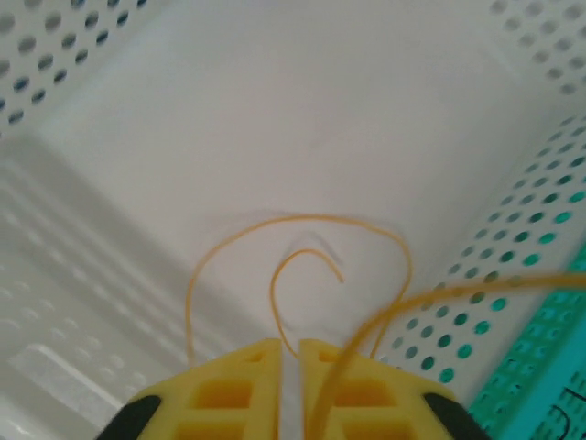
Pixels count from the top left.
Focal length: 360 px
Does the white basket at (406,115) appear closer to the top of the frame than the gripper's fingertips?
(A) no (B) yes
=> B
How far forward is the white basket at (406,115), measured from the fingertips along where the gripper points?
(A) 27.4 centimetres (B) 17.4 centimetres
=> B
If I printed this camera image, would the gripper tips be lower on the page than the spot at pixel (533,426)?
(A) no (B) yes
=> A
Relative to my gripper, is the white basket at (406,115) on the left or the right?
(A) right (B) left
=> A
